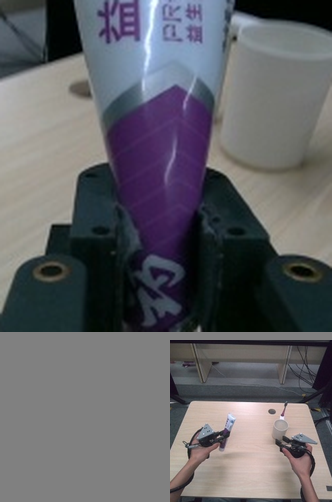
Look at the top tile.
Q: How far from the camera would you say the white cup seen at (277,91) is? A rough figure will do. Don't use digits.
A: Thirty-three centimetres.
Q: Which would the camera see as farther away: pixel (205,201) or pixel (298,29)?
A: Pixel (298,29).
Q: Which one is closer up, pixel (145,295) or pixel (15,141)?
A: Pixel (145,295).
